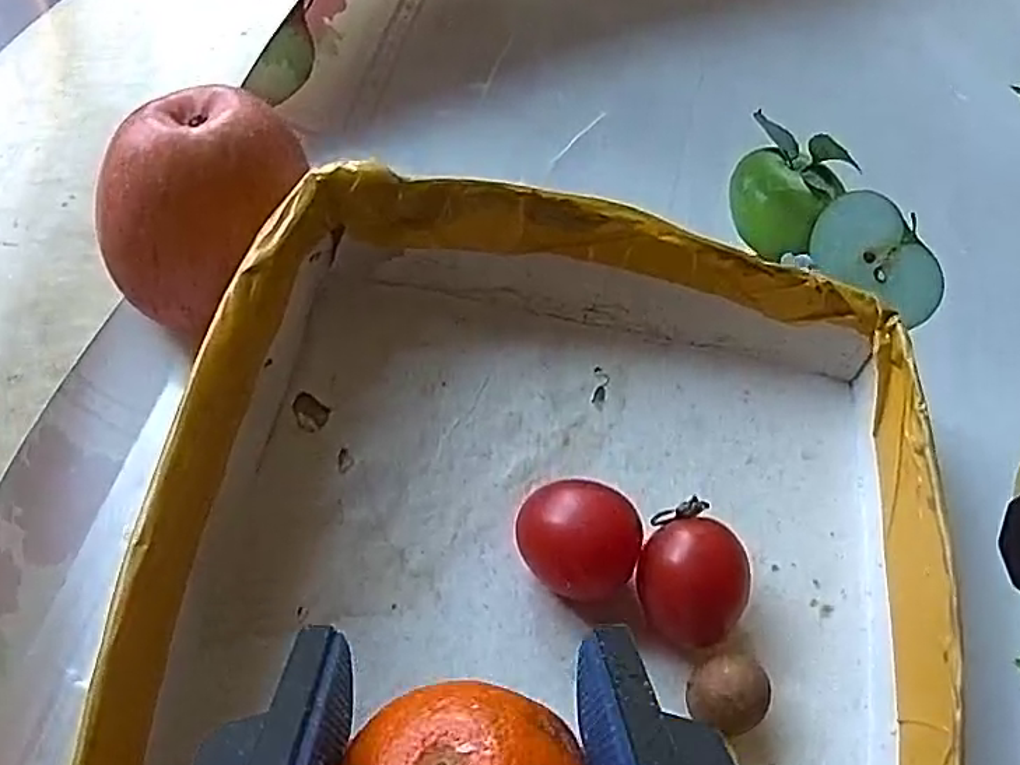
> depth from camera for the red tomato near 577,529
The red tomato near 577,529 sits about 0.209 meters away.
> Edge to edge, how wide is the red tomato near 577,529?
Looks like 0.032 meters.
